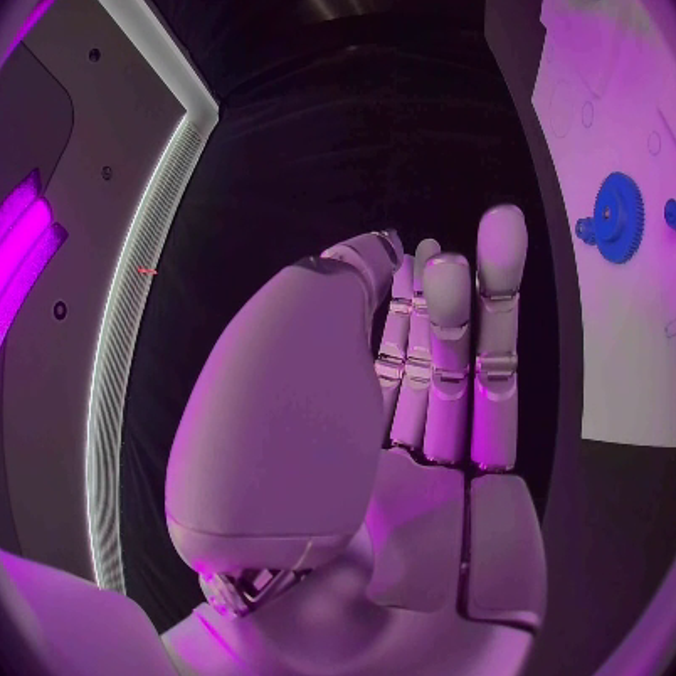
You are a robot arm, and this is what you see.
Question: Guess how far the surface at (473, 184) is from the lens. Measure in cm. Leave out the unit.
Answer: 56.6

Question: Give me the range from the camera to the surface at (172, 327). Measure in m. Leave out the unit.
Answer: 0.964

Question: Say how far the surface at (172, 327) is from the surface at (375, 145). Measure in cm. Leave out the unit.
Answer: 111.6

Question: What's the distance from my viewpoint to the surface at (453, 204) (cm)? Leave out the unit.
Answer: 58.6

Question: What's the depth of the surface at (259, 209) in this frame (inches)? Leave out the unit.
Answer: 34.2

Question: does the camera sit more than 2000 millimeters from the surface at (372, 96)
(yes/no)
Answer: no

